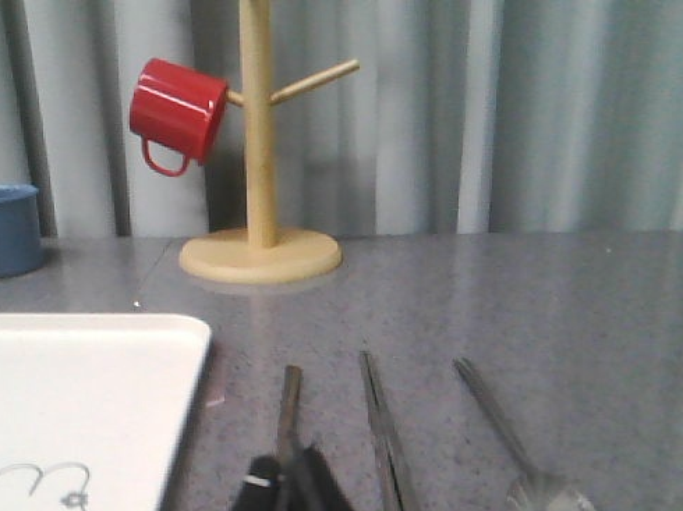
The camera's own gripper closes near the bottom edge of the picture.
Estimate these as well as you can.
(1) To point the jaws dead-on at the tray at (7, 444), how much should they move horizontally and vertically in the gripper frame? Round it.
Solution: left: 14 cm, down: 11 cm
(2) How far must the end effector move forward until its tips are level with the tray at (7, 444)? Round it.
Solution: 20 cm
